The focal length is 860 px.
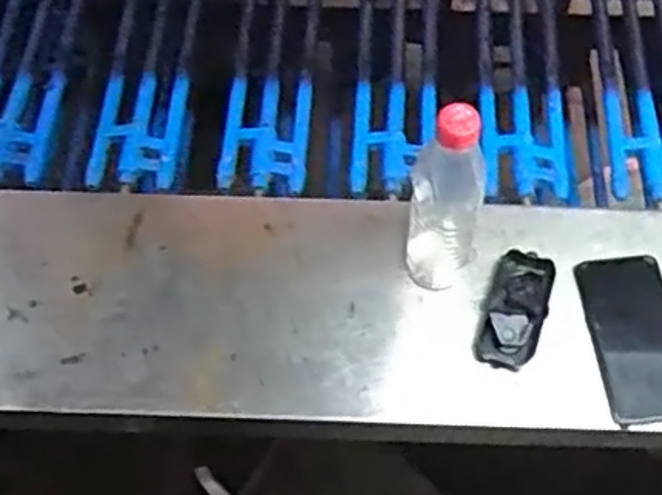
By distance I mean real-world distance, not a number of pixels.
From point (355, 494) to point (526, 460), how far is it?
0.27 metres

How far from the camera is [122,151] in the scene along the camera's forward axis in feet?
3.06

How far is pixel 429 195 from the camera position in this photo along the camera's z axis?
0.71 metres

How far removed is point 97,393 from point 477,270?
36.2 centimetres

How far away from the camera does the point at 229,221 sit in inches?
33.40

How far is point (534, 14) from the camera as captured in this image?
1.23 meters

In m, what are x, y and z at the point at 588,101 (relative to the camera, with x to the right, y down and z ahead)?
(0.359, -0.204, 1.193)

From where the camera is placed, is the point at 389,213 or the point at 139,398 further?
the point at 389,213

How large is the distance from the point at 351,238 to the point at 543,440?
0.26 meters

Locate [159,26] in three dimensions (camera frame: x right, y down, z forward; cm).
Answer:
(-19.9, -25.6, 101.7)

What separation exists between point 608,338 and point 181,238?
413 mm

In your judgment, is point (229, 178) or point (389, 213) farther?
point (229, 178)

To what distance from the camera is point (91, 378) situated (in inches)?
30.72

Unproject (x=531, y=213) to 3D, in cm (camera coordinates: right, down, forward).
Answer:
(19.7, -3.3, 84.3)

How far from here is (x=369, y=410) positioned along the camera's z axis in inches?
29.77

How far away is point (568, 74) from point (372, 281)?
64.1cm

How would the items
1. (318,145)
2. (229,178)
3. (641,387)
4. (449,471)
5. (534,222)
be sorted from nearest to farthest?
(641,387) < (534,222) < (229,178) < (318,145) < (449,471)

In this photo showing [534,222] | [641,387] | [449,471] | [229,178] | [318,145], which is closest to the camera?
[641,387]

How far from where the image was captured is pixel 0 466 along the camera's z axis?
1337 millimetres

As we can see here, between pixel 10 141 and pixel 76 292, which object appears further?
pixel 10 141

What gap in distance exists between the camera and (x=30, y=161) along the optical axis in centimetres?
96.7

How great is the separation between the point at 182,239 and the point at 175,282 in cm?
4.4

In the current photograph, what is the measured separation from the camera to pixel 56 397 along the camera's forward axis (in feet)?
2.53
